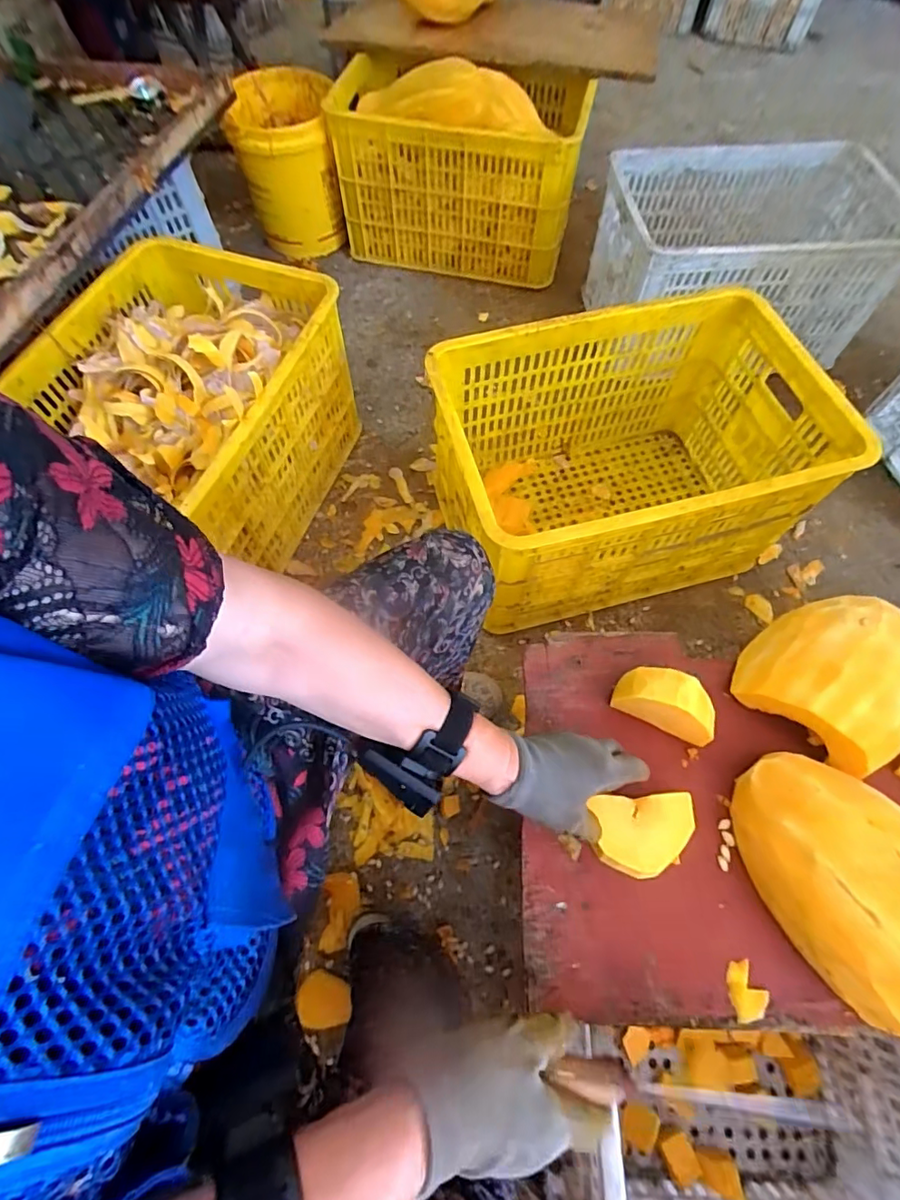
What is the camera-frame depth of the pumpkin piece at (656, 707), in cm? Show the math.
Opposite edges: (615, 685), (715, 732)
Physical span across the view ≈ 10.7 cm
Span in pixels = √((715 − 615)² + (732 − 685)²) = 110 px
Focal length ≈ 510 px
Depth = focal length × physical span / span in pixels = 510 × 10.7 / 110 = 49.6 cm
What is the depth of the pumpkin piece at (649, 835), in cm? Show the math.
Opposite edges: (589, 810), (693, 810)
Physical span across the view ≈ 9.2 cm
Span in pixels = 693 − 589 = 104 px
Depth = focal length × physical span / span in pixels = 510 × 9.2 / 104 = 45.1 cm
